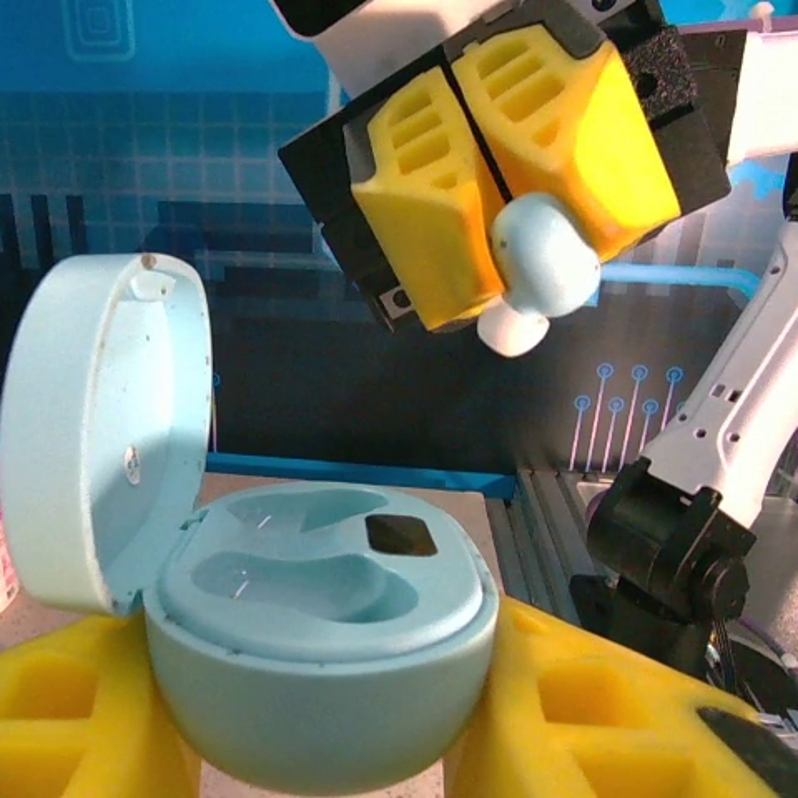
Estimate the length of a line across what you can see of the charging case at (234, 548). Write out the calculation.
Physical span ≈ 6.8 cm
Edge pixels: (15, 339), (444, 749)
Span in pixels = sqrt((444 - 15)^2 + (749 - 339)^2) = 593 px
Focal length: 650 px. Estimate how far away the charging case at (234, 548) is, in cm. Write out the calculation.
Distance from the camera = focal length * physical span / span in pixels = 650 * 6.8 / 593 = 7.5 cm
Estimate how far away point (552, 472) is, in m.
0.743
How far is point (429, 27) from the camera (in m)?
0.168
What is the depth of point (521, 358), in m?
0.714
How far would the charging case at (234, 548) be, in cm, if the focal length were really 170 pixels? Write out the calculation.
Distance from the camera = focal length * physical span / span in pixels = 170 * 6.8 / 593 = 1.9 cm
